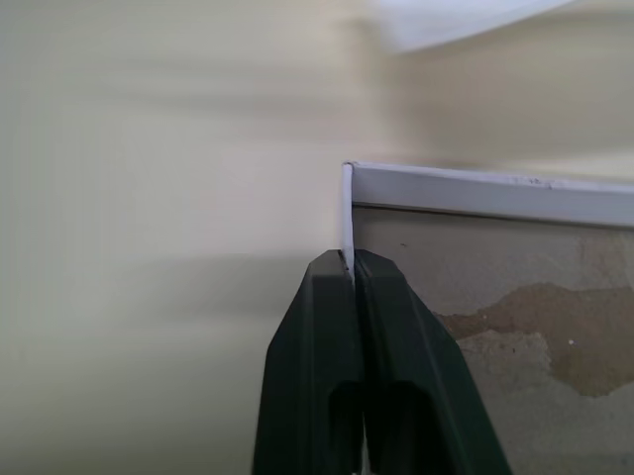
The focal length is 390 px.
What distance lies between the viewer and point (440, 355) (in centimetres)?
6.2

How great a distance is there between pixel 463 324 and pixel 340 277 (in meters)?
0.04

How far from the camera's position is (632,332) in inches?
4.26

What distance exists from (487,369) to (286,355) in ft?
0.21

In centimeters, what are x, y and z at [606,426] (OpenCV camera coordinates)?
(7.5, 4.8, 9.8)

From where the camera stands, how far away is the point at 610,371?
0.10 m

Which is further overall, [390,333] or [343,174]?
[343,174]

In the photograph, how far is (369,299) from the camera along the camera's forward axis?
71 mm

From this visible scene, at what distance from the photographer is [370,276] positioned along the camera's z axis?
7.6 cm

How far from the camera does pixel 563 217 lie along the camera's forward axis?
115 mm

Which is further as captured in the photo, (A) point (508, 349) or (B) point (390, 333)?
(A) point (508, 349)

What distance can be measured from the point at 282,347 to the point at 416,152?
0.09 metres

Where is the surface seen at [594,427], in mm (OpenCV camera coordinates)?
(71, 48, 97)

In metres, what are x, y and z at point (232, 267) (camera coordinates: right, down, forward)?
(-0.022, 0.009, 0.111)

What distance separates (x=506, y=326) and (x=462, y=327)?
0.01 metres

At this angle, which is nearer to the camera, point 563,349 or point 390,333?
point 390,333

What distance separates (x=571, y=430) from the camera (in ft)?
0.32

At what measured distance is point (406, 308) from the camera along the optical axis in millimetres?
69

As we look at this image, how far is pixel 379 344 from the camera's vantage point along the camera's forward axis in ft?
0.21

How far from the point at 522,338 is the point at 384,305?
0.187 ft

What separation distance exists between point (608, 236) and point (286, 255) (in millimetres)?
98
